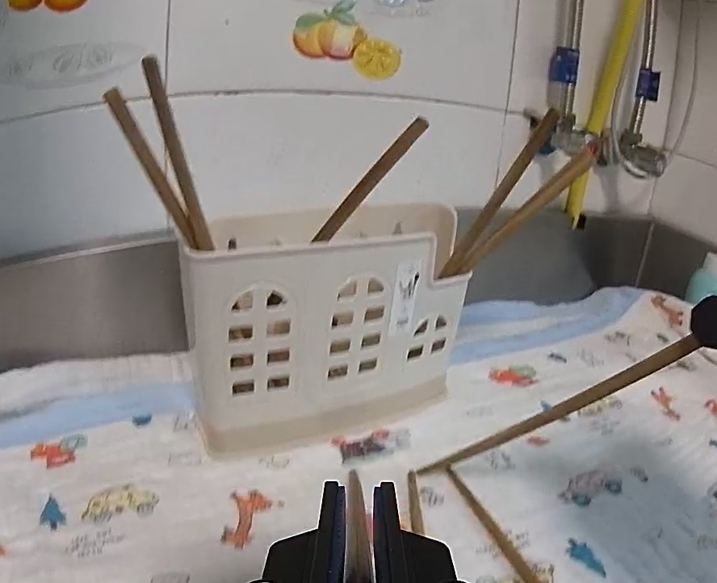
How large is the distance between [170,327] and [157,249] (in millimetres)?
67

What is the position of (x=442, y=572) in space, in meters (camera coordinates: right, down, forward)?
(0.016, 0.052, 0.082)

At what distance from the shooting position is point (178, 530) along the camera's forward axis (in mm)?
247

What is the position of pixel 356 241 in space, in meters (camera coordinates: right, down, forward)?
(-0.001, -0.029, 0.280)

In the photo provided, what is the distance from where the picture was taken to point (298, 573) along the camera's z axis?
3.24 inches

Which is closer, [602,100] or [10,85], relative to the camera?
[10,85]

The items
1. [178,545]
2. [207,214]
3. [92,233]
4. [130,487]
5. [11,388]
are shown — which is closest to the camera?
[178,545]

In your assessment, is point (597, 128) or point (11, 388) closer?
point (11, 388)

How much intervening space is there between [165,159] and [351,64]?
173 millimetres

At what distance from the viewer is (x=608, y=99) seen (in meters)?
0.502

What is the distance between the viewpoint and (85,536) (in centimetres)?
23.0

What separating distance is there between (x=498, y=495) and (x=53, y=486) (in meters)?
0.293

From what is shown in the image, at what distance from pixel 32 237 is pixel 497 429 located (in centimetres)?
39.2

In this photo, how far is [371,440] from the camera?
334mm

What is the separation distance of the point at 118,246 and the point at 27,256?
0.078 meters

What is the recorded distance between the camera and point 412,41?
412mm

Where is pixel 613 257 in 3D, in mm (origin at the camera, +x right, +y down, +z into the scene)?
(349, -57, 624)

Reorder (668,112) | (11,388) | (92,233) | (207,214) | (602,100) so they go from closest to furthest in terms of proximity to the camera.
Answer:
(11,388) → (92,233) → (207,214) → (602,100) → (668,112)

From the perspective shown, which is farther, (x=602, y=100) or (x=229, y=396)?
(x=602, y=100)

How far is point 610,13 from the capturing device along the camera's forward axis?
48.4 cm

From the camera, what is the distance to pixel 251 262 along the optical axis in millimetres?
259

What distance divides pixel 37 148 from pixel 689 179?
2.521 feet

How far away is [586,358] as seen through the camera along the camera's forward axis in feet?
1.528
